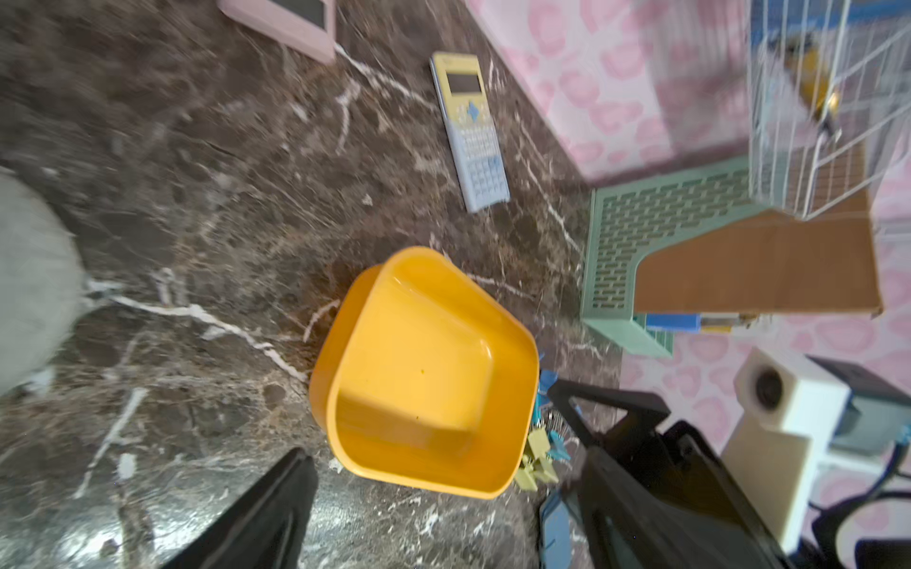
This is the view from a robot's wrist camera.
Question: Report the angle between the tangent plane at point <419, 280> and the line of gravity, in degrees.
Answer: 11°

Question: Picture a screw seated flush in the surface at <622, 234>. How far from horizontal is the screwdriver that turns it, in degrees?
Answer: 4°

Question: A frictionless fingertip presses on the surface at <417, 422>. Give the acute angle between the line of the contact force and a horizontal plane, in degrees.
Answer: 89°

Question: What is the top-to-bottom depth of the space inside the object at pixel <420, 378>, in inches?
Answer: 2.6 inches

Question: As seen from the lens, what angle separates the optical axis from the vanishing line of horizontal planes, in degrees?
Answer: 44°

